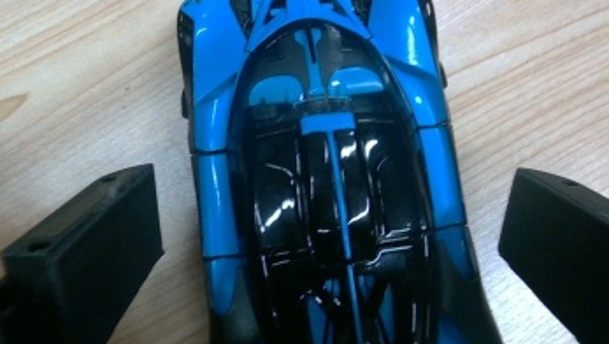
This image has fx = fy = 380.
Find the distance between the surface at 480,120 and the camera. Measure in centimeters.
11.8 cm
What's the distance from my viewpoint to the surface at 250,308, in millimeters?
75 mm
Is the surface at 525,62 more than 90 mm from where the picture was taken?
yes
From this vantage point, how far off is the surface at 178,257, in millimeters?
109 mm
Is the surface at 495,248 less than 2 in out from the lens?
no
